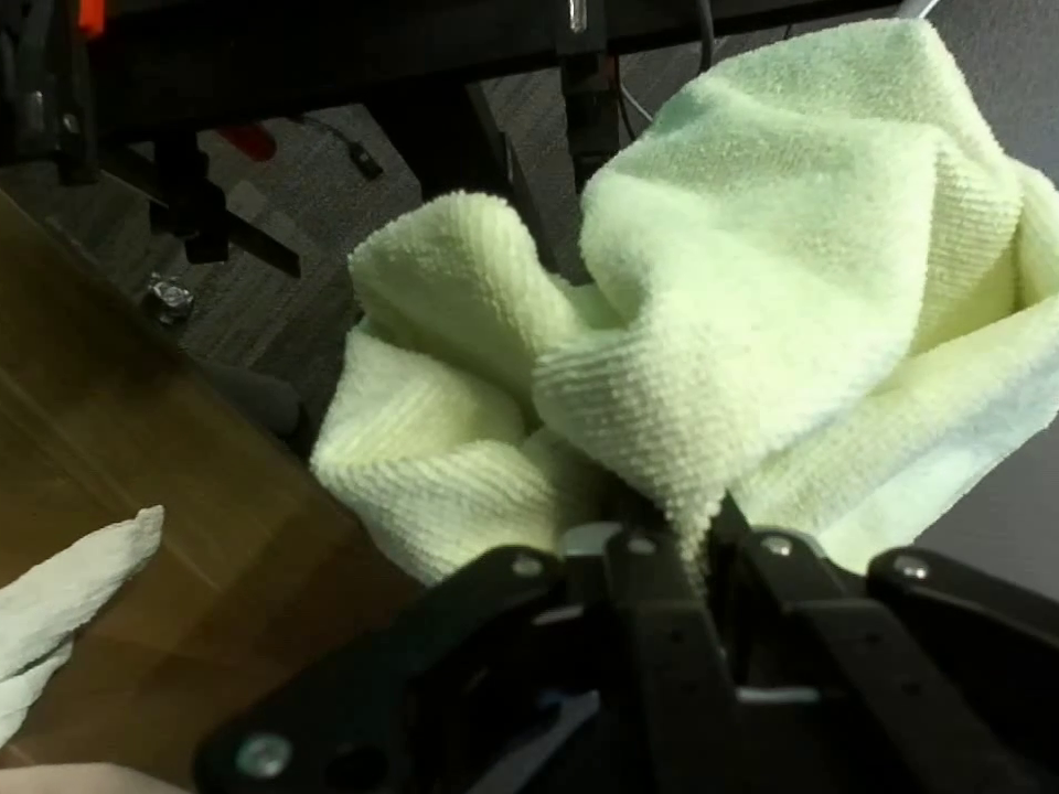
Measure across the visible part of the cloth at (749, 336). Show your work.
Real size ≈ 14.6 cm
Edges: (364, 520), (1055, 190)
Apparent size = √((1055 − 364)² + (520 − 190)²) = 766 px
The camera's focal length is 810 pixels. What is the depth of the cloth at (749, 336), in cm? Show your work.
Distance from the camera = focal length × real size ÷ apparent size = 810 × 14.6 ÷ 766 = 15.4 cm
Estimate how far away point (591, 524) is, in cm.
14.5
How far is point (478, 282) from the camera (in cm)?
15.0
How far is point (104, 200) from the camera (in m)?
1.508
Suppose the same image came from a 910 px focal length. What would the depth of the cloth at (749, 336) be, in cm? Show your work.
Distance from the camera = focal length × real size ÷ apparent size = 910 × 14.6 ÷ 766 = 17.3 cm
